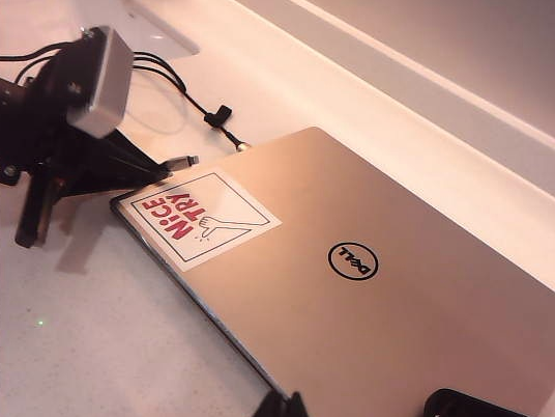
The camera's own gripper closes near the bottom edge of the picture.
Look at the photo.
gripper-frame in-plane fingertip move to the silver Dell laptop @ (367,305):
3.1 cm to the right; 14.1 cm down.
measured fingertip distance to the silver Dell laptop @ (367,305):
24.4 cm.
